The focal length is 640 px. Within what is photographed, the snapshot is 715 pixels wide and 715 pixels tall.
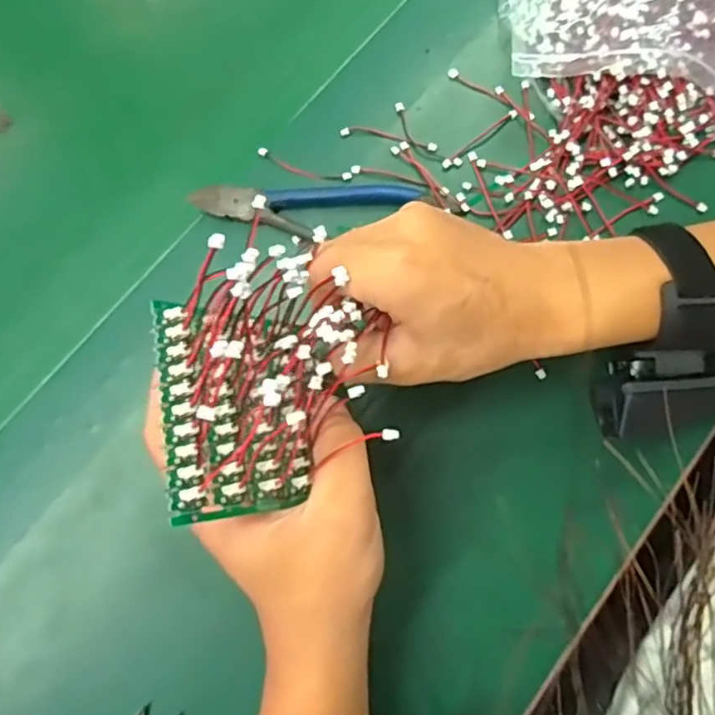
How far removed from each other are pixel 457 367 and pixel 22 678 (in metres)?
0.266

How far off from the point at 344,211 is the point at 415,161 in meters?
0.051

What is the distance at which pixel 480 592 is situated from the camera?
0.345m

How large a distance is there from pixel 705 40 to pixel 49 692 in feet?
1.598

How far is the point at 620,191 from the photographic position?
347 mm

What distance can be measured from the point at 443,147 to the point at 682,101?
14.1 centimetres

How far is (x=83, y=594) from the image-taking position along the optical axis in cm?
35.5

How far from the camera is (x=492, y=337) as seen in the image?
0.266m

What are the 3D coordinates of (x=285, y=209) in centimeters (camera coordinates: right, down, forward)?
(-4.0, -8.6, 36.0)

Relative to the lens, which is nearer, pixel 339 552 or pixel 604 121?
pixel 339 552

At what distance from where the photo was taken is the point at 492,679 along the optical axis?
334mm

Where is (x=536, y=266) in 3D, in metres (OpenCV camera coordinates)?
(0.080, -0.041, 0.273)

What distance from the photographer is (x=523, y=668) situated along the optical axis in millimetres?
335

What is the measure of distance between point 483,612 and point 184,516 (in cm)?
18.2

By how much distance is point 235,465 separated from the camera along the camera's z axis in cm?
25.1

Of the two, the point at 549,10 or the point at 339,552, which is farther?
the point at 549,10

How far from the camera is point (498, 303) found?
261mm

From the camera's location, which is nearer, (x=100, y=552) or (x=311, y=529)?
(x=311, y=529)

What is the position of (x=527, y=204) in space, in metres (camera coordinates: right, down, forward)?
(0.098, -0.088, 0.348)

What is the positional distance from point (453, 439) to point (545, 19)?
0.256m

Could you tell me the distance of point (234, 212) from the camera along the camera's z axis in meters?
0.358
